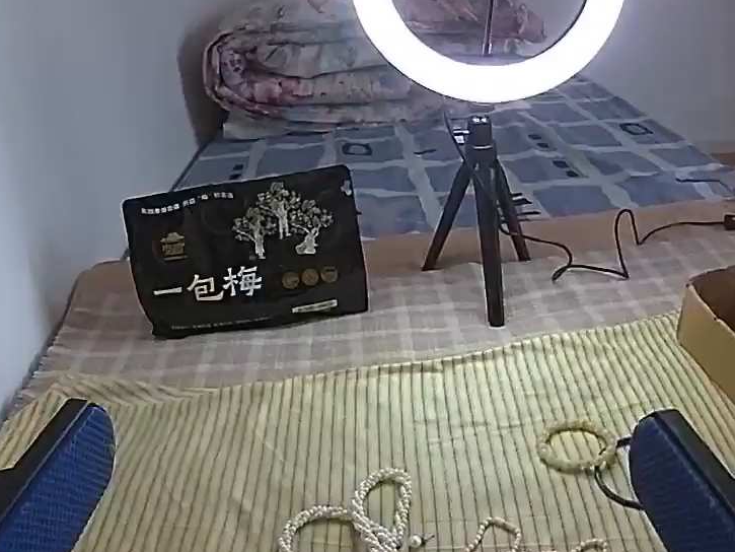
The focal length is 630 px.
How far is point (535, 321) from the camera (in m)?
0.599
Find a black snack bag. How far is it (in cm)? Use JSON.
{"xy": [259, 253], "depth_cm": 62.4}
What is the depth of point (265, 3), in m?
1.267
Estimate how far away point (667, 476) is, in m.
0.092
